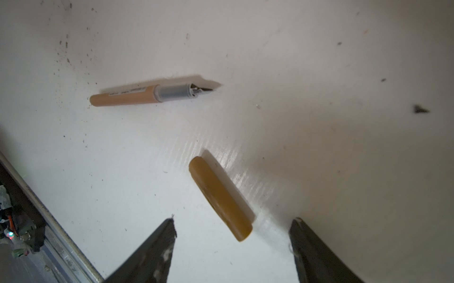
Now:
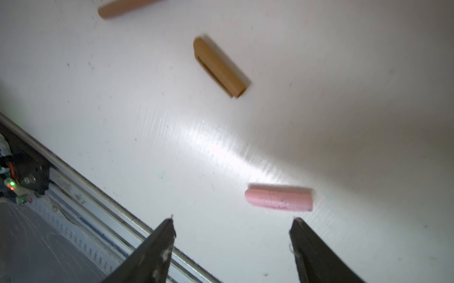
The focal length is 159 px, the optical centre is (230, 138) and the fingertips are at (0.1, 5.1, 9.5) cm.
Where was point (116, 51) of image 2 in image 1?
[108, 139]
